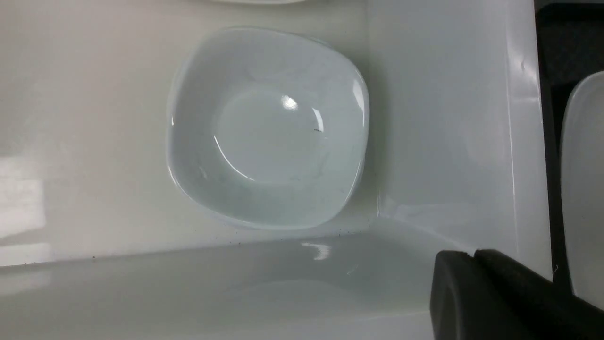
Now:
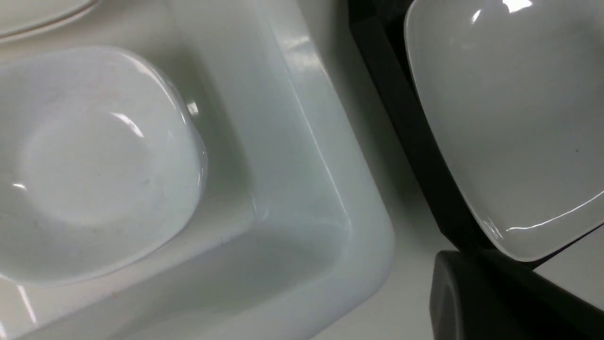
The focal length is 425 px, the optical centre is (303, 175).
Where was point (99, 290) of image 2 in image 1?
[231, 237]
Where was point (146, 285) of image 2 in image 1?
[269, 247]
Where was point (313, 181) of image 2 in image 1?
[489, 217]
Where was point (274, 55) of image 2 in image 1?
[505, 101]
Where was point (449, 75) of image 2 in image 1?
[588, 155]
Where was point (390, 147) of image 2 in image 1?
hidden
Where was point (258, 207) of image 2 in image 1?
[380, 214]
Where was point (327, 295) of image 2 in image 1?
hidden
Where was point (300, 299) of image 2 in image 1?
hidden
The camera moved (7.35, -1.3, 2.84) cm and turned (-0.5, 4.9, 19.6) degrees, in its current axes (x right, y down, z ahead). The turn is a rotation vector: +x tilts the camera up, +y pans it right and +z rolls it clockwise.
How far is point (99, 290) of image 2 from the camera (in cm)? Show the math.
Match in image 1: (231, 237)
Lens distortion: small
Without the rotation = (231, 237) rotated by (0.5, -4.9, -19.6) degrees = (219, 261)
Parallax in x = 219 − 99 = 120 px
Pixels from centre = 219 − 303 = -84 px
Depth = (focal length × move right − pixels from centre × move ahead) / parallax = (425 × 7.35 − (-84) × 2.84) / 120 = (3123.75 − (-238.56)) / 120 = 3362.31 / 120 = 28.0 cm
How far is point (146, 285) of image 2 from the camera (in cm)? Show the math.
Match in image 1: (269, 247)
Lens distortion: small
Without the rotation = (269, 247) rotated by (0.5, -4.9, -19.6) degrees = (259, 257)
Parallax in x = 259 − 146 = 113 px
Pixels from centre = 259 − 303 = -44 px
Depth = (focal length × move right − pixels from centre × move ahead) / parallax = (425 × 7.35 − (-44) × 2.84) / 113 = (3123.75 − (-124.96)) / 113 = 3248.71 / 113 = 28.7 cm
